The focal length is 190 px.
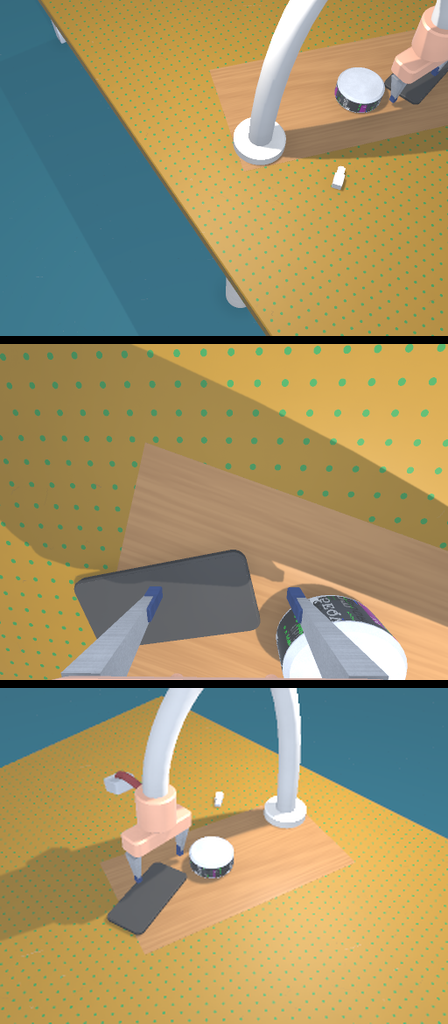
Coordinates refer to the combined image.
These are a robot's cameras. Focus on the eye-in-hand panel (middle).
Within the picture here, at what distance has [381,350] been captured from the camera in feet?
0.383

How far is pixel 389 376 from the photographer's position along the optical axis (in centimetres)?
12.0

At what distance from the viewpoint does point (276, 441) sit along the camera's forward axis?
134 millimetres

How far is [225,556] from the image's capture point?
0.490 ft

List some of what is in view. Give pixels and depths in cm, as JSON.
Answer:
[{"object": "can", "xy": [351, 626], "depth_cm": 12.7}, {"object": "phone", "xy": [186, 601], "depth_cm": 16.2}]

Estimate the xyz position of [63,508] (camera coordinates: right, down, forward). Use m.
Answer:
(-0.134, -0.003, 0.160)

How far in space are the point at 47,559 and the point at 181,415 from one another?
175 mm

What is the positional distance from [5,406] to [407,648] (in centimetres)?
37.6

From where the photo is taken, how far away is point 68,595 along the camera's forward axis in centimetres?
18.2

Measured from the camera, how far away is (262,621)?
0.171 meters

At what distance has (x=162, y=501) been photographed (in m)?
0.151

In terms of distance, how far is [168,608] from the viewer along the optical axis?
6.53 inches

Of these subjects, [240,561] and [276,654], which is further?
[276,654]

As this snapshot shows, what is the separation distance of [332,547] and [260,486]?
0.242ft

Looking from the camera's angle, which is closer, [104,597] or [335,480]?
[335,480]

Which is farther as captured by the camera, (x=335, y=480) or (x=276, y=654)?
(x=276, y=654)

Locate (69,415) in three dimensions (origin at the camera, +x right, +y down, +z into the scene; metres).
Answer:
(-0.113, -0.070, 0.141)

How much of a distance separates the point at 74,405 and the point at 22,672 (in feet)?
0.949
